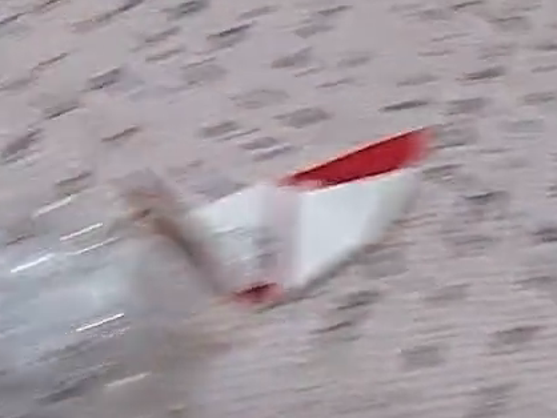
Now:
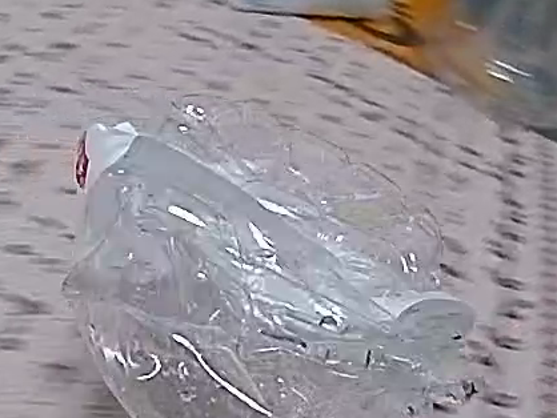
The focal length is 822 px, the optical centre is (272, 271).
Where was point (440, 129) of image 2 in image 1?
out of view
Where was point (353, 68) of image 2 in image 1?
out of view
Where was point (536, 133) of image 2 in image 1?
out of view
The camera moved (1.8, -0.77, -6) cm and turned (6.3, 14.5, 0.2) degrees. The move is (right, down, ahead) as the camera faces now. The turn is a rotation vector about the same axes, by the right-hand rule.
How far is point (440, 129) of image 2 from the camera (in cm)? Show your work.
Match in image 1: out of view, so can't triangulate
Depth: about 49.1 cm
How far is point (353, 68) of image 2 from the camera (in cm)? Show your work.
Match in image 1: out of view, so can't triangulate
Depth: about 51.1 cm
